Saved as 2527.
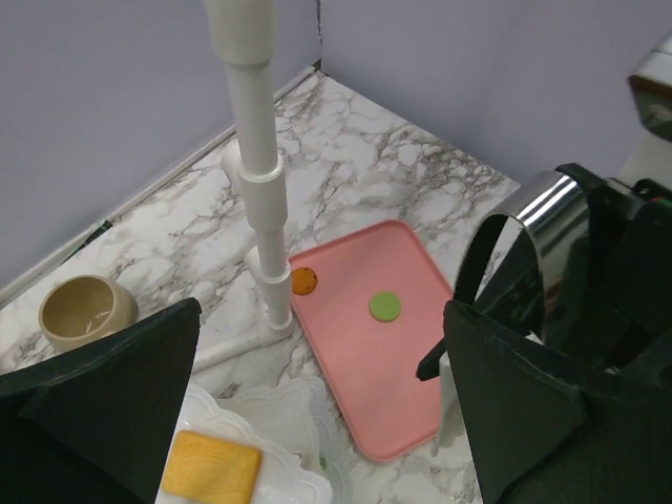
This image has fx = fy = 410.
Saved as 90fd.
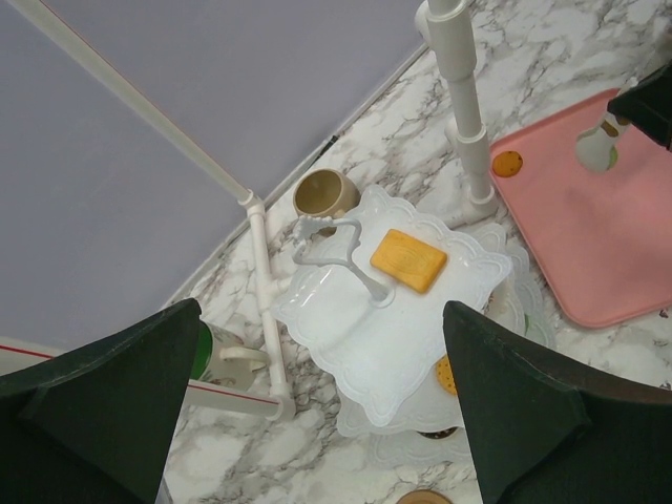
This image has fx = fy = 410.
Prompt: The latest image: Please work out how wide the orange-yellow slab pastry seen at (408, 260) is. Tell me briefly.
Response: roughly 36 millimeters

